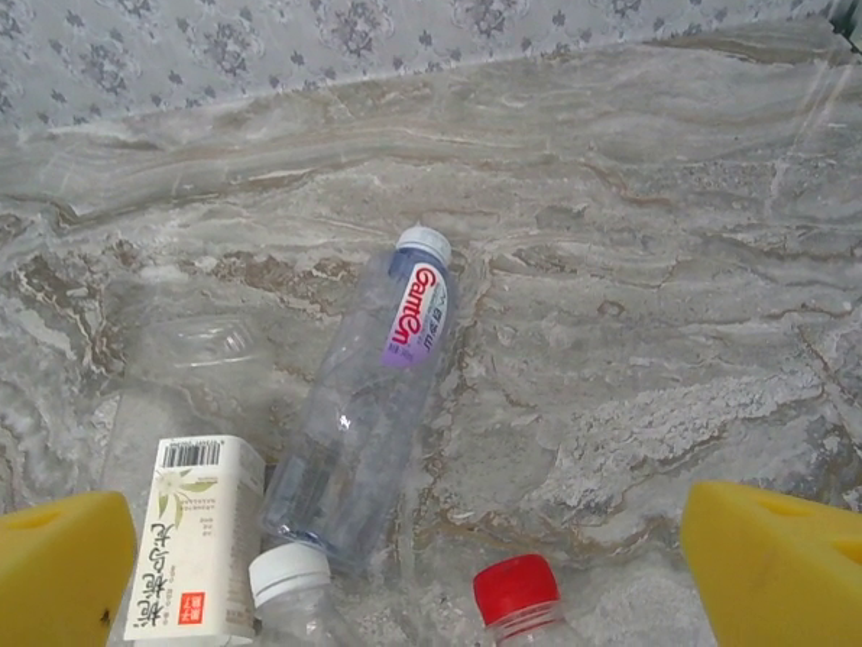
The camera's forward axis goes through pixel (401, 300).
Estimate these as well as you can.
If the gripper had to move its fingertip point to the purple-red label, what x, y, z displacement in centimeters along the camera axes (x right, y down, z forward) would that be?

(0.7, -2.9, 18.7)

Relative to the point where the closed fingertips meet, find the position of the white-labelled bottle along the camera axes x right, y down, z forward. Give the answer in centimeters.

(-8.6, 6.1, 14.0)

